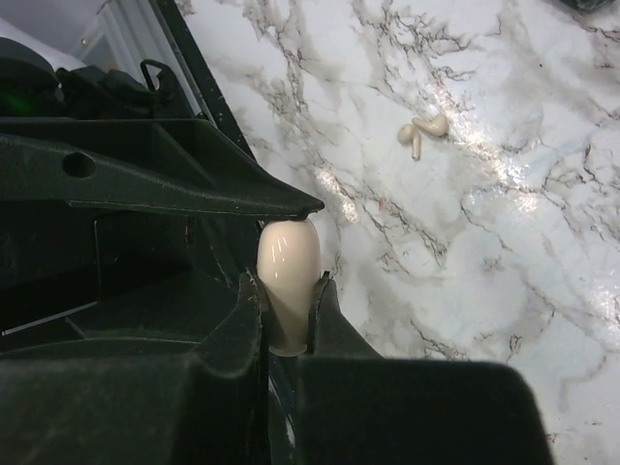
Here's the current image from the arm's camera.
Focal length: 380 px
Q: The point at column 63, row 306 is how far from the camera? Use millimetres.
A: Around 163 mm.
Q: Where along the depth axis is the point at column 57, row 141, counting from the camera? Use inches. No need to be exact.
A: Around 5 in.
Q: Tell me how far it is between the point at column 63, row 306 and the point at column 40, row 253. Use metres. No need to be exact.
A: Around 0.03 m.
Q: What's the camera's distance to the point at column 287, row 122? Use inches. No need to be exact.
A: Around 16 in.
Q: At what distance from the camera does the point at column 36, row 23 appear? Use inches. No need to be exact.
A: Around 22 in.
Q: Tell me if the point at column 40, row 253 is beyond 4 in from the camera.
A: Yes.
